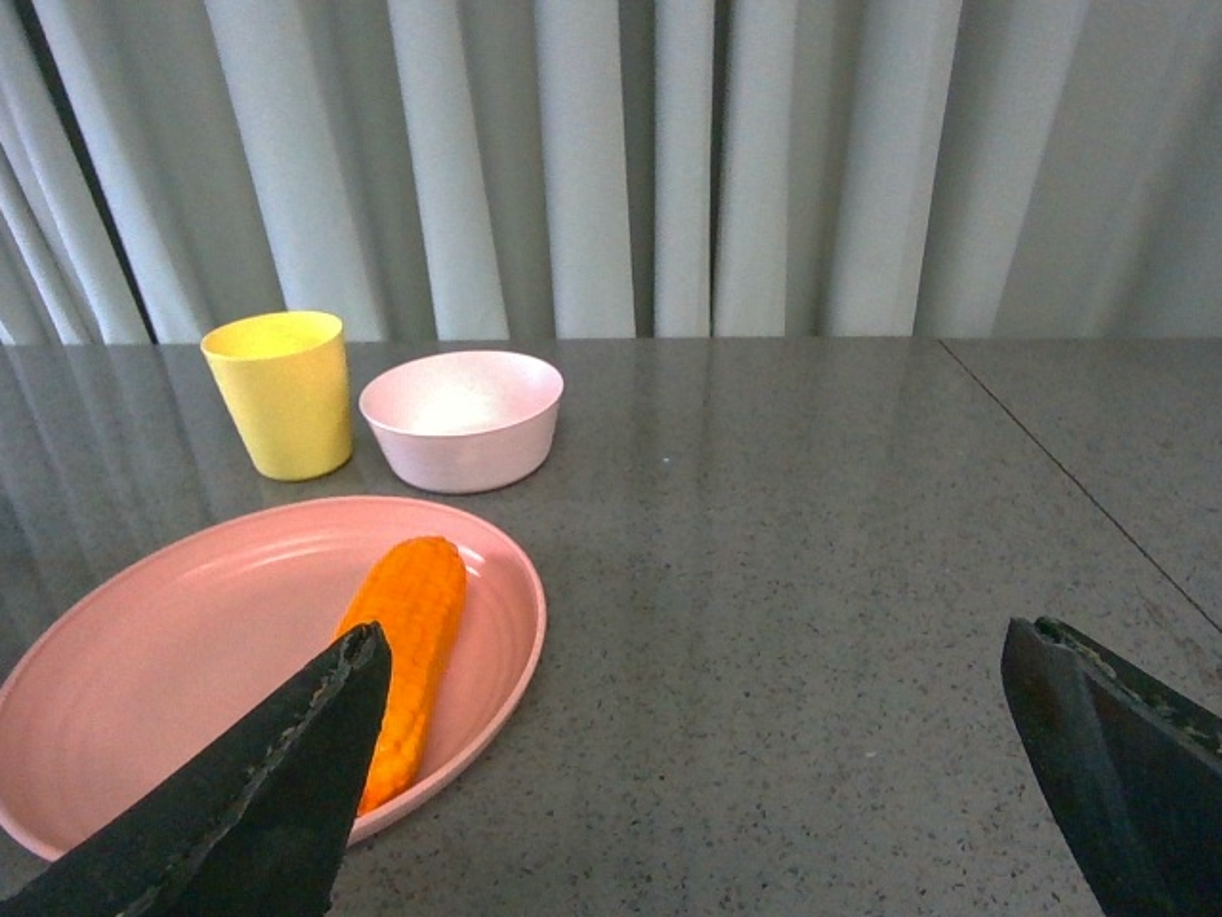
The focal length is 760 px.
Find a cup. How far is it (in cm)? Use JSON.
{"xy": [277, 363], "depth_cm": 40.4}
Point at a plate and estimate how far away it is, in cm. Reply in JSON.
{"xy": [159, 660], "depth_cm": 31.6}
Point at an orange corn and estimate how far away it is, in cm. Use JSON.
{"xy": [413, 591], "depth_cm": 30.3}
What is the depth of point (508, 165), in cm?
59.9
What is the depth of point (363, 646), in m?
0.093
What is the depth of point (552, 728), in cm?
28.8
